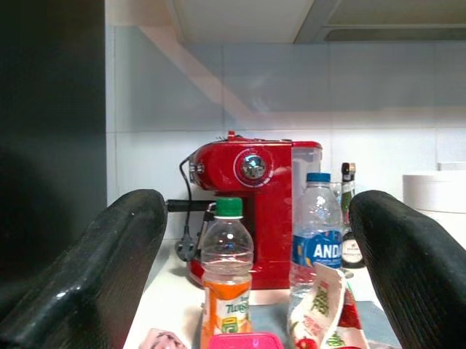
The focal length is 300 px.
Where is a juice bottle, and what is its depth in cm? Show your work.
Pixel: (227, 247)
Opposite edges: (204, 273), (250, 273)
Span in pixels = 250 − 204 = 46 px
Real span ≈ 4.9 cm
Depth = focal length × real span / span in pixels = 300 × 4.9 / 46 = 32.0 cm
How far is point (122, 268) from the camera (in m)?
0.07
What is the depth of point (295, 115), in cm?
80.6
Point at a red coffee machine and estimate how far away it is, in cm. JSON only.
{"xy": [253, 170], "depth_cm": 54.1}
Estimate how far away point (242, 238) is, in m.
0.32
